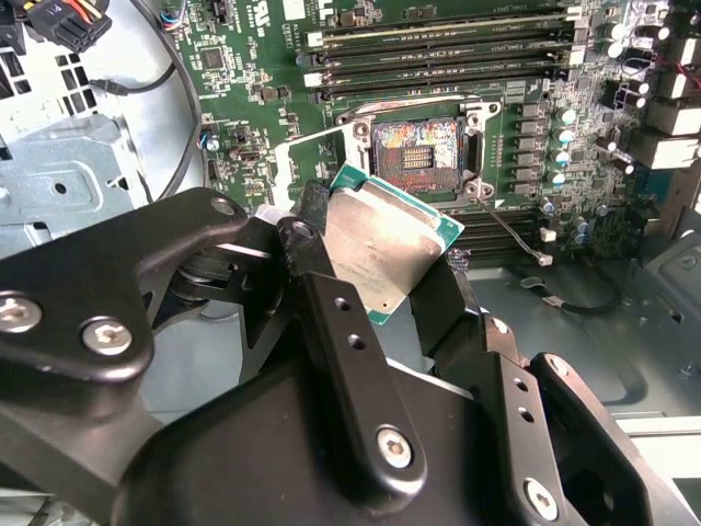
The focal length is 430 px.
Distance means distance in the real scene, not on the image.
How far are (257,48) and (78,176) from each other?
0.124 meters

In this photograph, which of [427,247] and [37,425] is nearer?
[37,425]

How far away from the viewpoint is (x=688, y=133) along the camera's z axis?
0.247m

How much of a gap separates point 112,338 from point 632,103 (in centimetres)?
30.0

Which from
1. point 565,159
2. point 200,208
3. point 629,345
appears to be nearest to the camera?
point 200,208

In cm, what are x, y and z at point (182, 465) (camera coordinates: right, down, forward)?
(-2.1, 2.6, 5.5)

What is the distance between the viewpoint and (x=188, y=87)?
0.856ft

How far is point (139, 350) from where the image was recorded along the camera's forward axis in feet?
0.209

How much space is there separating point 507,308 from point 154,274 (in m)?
0.262

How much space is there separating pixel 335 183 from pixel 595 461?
0.330ft

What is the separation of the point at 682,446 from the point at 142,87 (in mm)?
359

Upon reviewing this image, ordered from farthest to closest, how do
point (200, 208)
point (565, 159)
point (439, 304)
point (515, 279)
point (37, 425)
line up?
point (515, 279)
point (565, 159)
point (439, 304)
point (200, 208)
point (37, 425)

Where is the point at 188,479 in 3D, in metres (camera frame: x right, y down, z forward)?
(-0.020, 0.027, 0.053)

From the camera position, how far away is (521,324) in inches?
11.14

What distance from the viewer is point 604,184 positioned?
0.293 meters

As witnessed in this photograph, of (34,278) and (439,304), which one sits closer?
(34,278)

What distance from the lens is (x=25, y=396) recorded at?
0.056m

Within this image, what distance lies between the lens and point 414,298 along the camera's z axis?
15.2 centimetres

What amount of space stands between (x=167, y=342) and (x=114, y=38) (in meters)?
0.195

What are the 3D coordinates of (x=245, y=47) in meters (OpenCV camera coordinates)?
(-0.061, -0.126, 0.255)

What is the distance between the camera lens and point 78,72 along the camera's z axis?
26.3 cm

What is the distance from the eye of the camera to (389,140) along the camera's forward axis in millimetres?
278
